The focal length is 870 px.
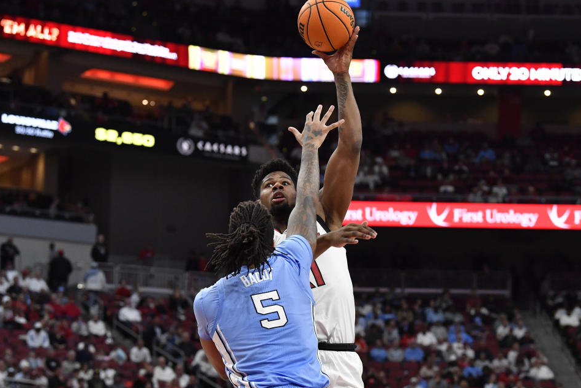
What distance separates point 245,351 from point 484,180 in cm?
2552

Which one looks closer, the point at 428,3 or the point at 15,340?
the point at 15,340

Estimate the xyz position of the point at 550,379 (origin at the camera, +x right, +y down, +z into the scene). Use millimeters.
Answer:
(6153, 4372, 20694)

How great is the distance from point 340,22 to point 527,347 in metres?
18.6

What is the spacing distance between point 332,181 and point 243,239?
3.92 feet

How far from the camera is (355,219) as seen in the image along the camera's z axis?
2711 centimetres

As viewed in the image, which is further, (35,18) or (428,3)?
(428,3)

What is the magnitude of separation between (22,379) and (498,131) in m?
23.7

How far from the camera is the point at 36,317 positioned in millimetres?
18157

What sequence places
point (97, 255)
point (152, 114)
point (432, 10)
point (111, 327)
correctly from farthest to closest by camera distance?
point (432, 10) → point (152, 114) → point (97, 255) → point (111, 327)

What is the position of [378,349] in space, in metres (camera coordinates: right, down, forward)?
(2.11, 3.70, 20.93)

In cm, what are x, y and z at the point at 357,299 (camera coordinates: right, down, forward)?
(200, 312, 2593)

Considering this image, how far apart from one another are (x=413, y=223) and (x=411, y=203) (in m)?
0.62

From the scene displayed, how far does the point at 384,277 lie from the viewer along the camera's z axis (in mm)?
26910

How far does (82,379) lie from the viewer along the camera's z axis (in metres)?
15.9

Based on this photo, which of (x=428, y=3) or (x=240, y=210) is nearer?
(x=240, y=210)

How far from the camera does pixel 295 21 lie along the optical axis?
114 ft

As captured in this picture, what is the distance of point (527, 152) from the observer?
31048mm

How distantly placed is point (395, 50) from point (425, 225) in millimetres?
8128

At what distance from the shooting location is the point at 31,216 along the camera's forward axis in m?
25.2

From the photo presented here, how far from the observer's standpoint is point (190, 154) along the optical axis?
97.1 ft

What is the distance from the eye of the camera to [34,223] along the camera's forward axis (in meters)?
25.2

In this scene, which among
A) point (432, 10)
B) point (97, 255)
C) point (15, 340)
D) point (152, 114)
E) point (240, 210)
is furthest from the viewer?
point (432, 10)
